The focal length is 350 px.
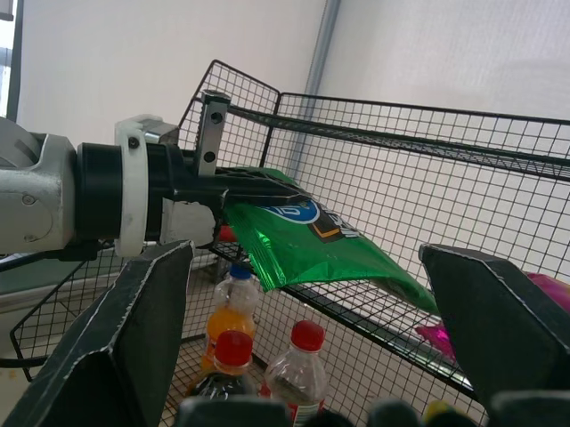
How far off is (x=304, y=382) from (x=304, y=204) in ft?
0.613

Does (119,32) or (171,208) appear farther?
(119,32)

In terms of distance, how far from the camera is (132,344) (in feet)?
0.207

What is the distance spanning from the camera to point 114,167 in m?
0.165

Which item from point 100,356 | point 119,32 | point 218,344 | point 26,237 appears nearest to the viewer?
point 100,356

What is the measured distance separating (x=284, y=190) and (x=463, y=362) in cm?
14.4

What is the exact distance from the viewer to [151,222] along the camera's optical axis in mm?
174

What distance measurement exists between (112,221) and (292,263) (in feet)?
0.288

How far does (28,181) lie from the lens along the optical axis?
14.3cm

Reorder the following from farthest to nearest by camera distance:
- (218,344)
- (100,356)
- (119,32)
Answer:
(119,32) → (218,344) → (100,356)

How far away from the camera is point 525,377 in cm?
6.4

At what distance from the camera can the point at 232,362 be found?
10.58 inches

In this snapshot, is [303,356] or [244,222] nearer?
[244,222]

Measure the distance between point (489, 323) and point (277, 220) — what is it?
0.425ft

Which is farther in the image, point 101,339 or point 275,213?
point 275,213

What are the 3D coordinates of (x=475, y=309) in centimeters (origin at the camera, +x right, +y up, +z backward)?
(4.4, -2.1, -7.9)

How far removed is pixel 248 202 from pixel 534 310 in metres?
0.150

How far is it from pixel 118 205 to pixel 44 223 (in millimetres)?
31

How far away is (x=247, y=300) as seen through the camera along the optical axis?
1.376 ft

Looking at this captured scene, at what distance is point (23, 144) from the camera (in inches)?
5.97

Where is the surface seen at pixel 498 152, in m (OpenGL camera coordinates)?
(0.143, 0.041, -0.230)

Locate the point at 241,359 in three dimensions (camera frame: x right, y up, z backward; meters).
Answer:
(-0.030, -0.112, -0.270)

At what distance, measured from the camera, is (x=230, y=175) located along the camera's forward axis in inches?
7.68
